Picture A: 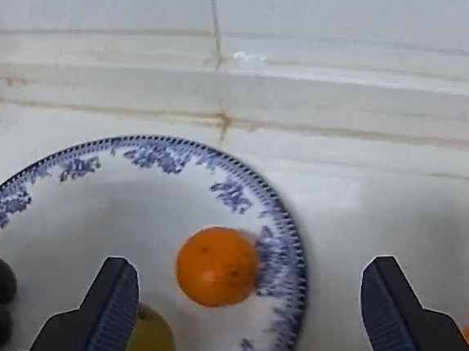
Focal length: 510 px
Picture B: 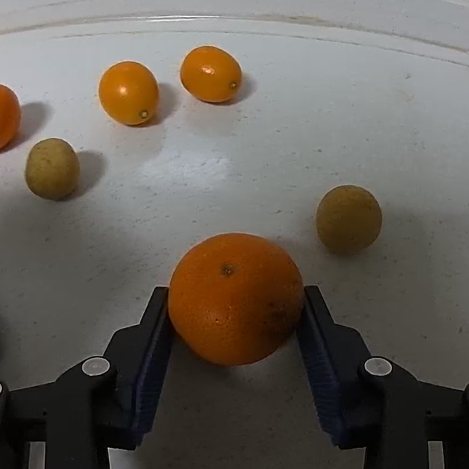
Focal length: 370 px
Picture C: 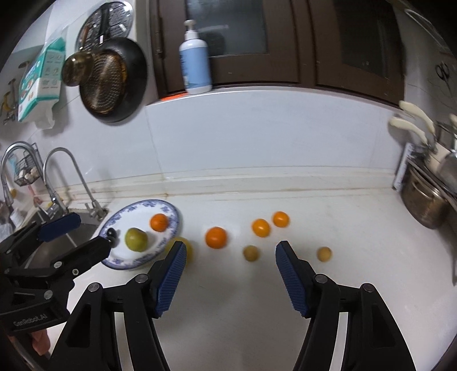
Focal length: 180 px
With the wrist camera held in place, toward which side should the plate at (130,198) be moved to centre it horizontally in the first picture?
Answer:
Right.
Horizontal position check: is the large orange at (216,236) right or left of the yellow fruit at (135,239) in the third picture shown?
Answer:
Right.
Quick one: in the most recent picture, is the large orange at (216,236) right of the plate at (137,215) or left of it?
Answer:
Right.
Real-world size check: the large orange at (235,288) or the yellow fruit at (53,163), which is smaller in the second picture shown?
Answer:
The yellow fruit.
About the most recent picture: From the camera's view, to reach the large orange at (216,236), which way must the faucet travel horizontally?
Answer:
Right.
